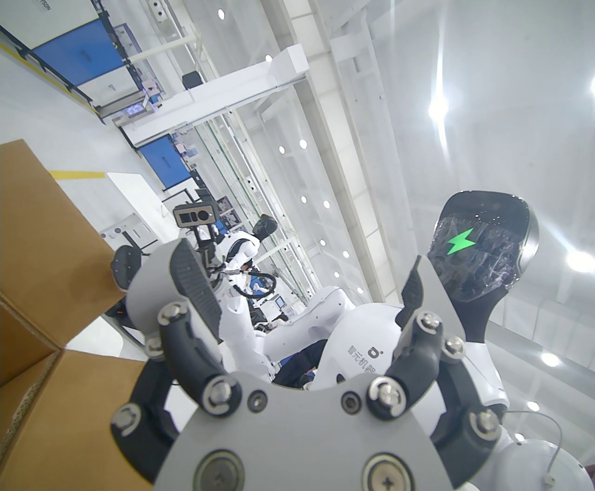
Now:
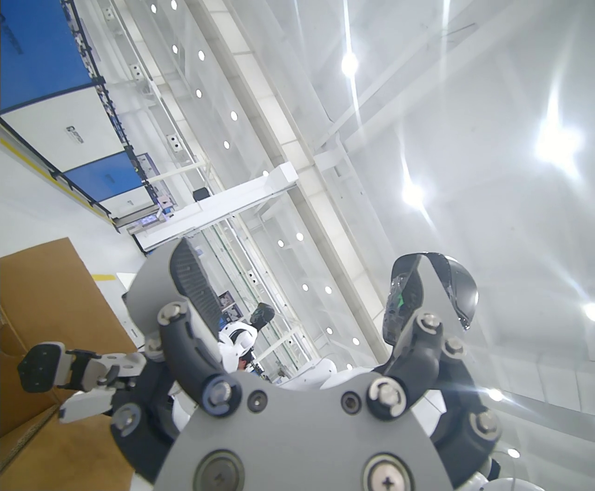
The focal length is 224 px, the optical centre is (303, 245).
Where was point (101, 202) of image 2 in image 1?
[80, 87]
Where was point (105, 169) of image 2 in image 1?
[75, 43]
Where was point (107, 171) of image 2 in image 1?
[77, 45]
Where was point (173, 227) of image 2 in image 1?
[163, 120]
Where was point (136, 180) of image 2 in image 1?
[116, 59]
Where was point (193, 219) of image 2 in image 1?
[184, 112]
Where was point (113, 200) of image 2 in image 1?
[92, 83]
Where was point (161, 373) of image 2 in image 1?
on the gripper
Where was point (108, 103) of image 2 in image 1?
out of view
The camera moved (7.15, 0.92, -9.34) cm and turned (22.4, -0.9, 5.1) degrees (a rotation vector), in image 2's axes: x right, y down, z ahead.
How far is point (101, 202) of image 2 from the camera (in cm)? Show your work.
Same point in image 1: (80, 87)
Lens distortion: too large to triangulate
Depth by eye ≈ 405.8 cm
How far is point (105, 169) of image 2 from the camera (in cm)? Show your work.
Same point in image 1: (75, 43)
Lens distortion: too large to triangulate
Depth by eye ≈ 328.9 cm
